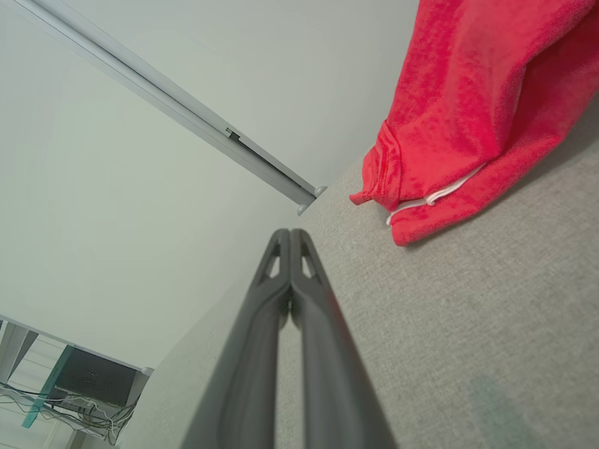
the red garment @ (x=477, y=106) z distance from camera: 19.4 centimetres
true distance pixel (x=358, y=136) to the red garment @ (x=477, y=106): 52.1 centimetres
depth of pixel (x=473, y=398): 15.2 centimetres
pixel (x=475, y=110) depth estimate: 19.6 centimetres
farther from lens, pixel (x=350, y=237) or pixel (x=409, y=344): Pixel (x=350, y=237)
